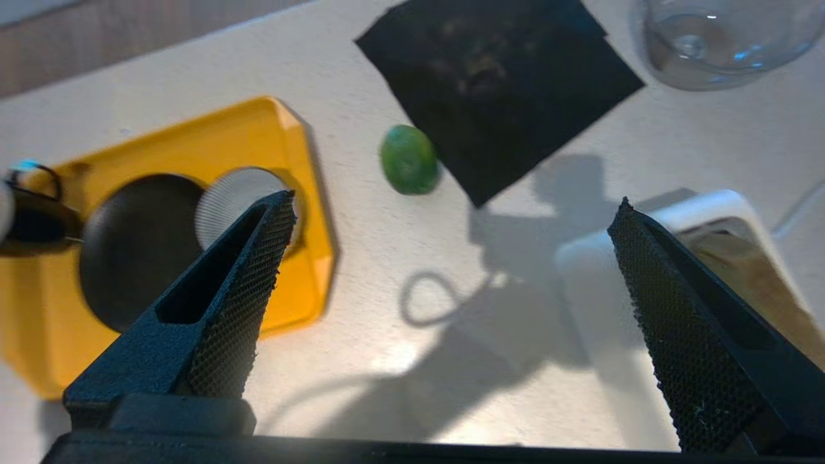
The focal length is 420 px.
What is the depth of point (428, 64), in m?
0.497
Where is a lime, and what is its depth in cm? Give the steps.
Pixel: (409, 160)
Edge pixels: (394, 126), (422, 194)
Apparent size = sqrt((422 - 394)^2 + (194 - 126)^2) = 74 px
Physical size ≈ 7.9 cm
Depth = focal length * physical size / apparent size = 420 * 7.9 / 74 = 44.8 cm
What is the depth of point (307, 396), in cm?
46.2
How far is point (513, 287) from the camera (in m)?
0.444
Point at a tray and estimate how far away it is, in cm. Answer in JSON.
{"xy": [38, 348], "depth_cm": 51.4}
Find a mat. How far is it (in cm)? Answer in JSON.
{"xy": [495, 78], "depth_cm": 48.8}
